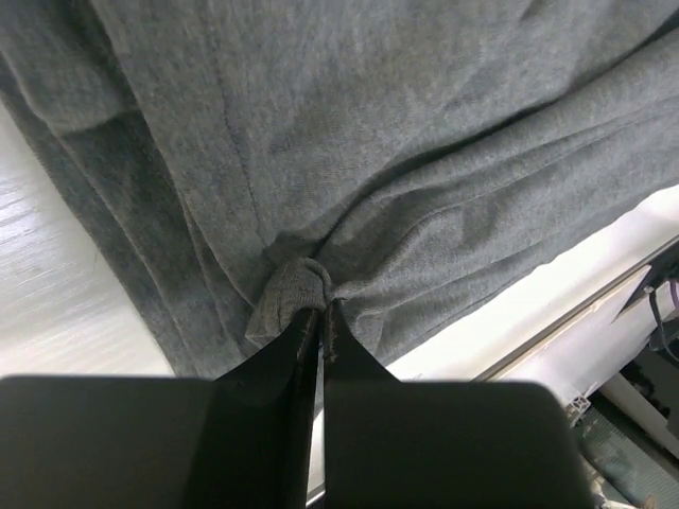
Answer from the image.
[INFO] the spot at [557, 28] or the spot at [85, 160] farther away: The spot at [557, 28].
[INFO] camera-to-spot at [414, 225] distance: 0.16 metres.
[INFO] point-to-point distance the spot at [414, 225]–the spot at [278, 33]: 0.08 metres.
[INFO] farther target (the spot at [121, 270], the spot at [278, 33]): The spot at [121, 270].
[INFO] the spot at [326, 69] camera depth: 0.11 metres.
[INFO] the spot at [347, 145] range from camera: 0.12 metres.
